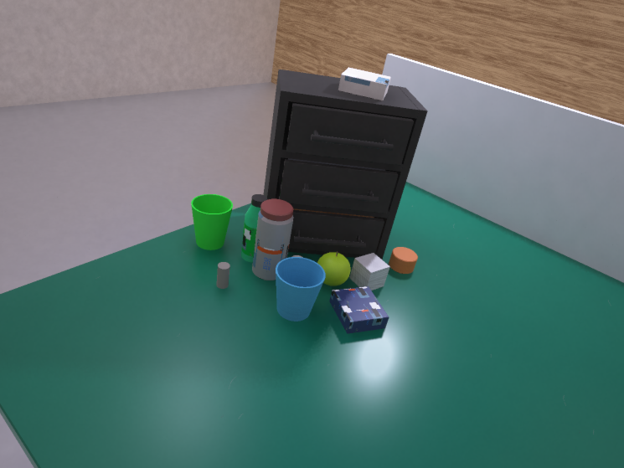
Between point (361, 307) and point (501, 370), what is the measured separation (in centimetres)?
26.1

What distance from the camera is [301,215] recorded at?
0.92 m

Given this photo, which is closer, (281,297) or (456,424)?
(456,424)

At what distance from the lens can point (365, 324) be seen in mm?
802

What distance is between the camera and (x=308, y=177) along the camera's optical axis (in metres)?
0.88

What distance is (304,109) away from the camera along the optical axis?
31.60 inches

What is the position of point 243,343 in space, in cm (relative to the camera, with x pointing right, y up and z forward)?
(-11.3, -18.0, 74.1)

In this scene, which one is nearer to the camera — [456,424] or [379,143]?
[456,424]

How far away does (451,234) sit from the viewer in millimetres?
1168

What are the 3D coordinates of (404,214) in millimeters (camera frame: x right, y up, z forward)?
(247, 52, 1219)

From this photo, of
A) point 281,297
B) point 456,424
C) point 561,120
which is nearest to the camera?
point 456,424

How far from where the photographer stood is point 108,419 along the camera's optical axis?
591mm

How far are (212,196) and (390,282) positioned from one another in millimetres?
416

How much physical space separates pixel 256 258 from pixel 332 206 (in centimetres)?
18.6

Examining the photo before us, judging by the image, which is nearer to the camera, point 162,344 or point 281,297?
point 162,344

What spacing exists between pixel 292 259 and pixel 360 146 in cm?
23.8

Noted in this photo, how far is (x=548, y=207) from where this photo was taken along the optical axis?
116.5cm

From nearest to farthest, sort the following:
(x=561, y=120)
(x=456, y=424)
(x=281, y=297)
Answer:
(x=456, y=424) < (x=281, y=297) < (x=561, y=120)

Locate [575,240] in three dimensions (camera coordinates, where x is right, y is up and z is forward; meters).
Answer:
(0.663, -0.017, 1.147)

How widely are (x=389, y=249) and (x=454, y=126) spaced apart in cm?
44.1

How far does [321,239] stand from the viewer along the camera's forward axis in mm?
922

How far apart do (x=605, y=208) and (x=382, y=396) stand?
2.517ft

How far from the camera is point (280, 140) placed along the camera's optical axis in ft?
2.76
